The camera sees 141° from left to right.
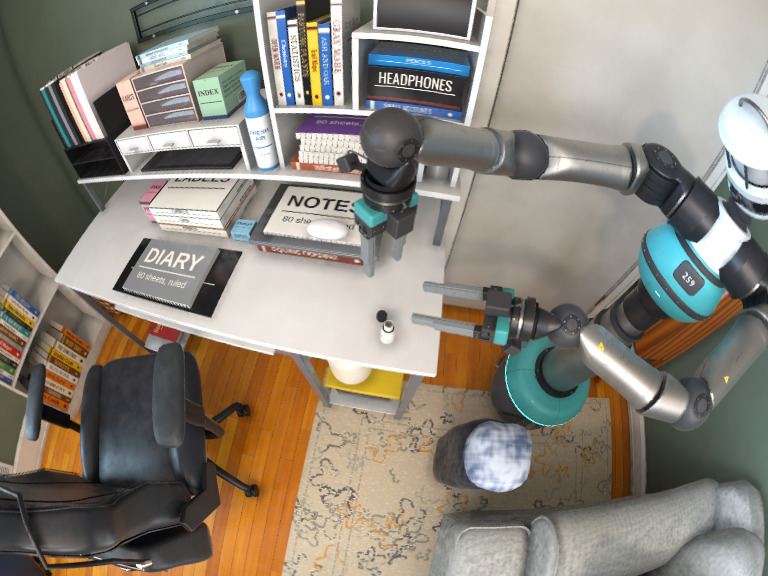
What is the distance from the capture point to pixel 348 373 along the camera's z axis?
901 millimetres

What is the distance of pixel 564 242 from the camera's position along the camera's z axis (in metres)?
1.045

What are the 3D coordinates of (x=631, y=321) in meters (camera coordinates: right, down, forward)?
(0.586, 0.079, 0.572)

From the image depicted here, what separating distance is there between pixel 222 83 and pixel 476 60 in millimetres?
524

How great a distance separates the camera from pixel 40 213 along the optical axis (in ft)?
2.958

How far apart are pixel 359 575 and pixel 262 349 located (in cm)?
99.7

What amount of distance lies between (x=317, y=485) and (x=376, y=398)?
448 millimetres

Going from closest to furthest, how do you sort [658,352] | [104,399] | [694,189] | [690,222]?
[694,189] < [690,222] < [104,399] < [658,352]

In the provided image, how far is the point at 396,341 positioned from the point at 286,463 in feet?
2.876

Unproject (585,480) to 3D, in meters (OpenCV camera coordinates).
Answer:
(0.942, 0.900, 1.044)

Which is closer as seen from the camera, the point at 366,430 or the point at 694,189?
the point at 694,189

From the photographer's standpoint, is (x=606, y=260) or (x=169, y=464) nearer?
(x=169, y=464)

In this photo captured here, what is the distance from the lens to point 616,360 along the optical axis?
1.132 feet

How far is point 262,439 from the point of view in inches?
45.15

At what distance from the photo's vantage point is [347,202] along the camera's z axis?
31.03 inches

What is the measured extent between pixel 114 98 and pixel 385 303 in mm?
997

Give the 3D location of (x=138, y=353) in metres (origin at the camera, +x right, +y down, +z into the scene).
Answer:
(-1.333, 0.356, 1.296)

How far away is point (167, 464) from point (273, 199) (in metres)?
0.835

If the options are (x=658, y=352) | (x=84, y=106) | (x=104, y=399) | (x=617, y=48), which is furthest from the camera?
(x=658, y=352)

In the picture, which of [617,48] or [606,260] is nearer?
[617,48]

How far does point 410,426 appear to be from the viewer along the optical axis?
3.979ft

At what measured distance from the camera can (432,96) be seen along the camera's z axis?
1.643 feet

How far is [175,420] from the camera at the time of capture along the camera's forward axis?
530 mm
